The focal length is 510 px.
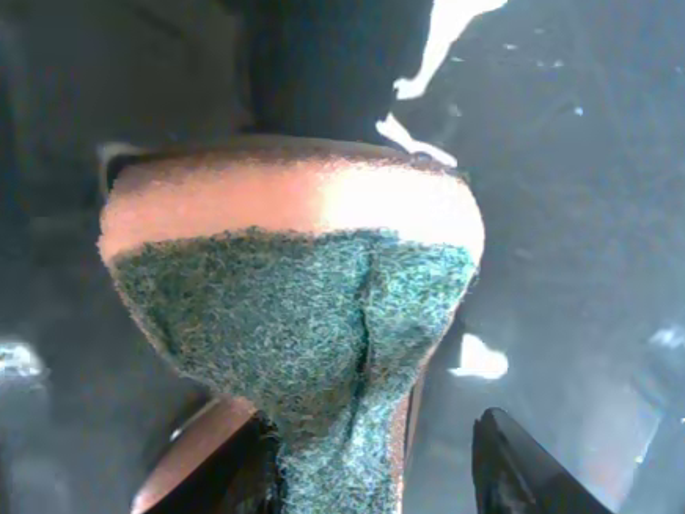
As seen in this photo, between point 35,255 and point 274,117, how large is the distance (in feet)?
0.158

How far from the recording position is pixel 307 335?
0.260 feet

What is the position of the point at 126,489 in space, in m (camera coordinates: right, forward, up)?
(-0.048, 0.117, -0.052)

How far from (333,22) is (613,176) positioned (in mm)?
54

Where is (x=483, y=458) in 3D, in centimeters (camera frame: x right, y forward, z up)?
(2.5, 8.8, -3.5)

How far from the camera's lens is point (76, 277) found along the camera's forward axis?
0.094 m

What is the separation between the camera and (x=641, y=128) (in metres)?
0.083

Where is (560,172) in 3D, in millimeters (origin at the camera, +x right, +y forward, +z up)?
(38, 86, 15)

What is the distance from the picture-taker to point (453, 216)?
0.077 metres

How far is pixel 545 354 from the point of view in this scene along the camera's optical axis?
10.4 centimetres

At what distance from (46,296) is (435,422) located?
81 mm

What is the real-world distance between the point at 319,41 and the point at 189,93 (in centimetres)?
2.2

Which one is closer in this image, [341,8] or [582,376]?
[341,8]

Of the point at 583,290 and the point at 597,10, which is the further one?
the point at 583,290

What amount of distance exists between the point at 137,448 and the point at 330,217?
7.4 centimetres

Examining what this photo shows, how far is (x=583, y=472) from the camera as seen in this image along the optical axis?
0.394 feet

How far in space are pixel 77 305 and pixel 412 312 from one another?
6.1cm

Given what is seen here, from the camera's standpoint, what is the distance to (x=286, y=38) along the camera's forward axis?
76mm

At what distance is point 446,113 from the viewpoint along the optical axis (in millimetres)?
82

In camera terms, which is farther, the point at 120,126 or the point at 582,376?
the point at 582,376

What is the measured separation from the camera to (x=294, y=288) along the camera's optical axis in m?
0.075
